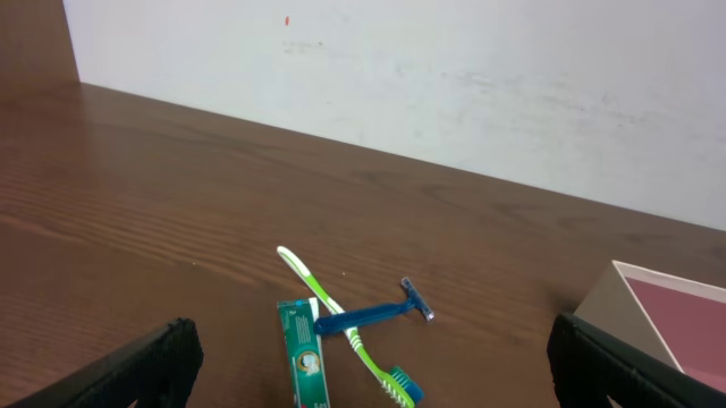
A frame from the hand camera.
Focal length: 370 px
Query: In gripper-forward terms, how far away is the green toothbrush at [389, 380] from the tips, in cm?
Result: It's 10.8 cm.
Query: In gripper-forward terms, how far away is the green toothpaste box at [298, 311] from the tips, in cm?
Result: It's 15.5 cm.
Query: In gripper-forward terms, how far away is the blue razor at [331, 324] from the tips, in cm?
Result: It's 14.3 cm.
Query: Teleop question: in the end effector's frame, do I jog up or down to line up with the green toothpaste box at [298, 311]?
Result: Shift down.
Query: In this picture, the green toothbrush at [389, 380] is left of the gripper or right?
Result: Going by the photo, right.
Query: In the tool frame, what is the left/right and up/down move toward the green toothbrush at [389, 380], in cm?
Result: Move 1.7 cm to the right and 15.3 cm down.
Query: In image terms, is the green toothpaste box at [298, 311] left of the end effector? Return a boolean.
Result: True
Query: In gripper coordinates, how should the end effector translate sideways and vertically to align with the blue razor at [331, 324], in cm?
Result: The alignment correction needed for the blue razor at [331, 324] in the gripper's own frame is 2.6 cm to the left and 13.5 cm down.
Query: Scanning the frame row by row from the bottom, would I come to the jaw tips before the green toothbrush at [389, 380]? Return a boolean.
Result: False.
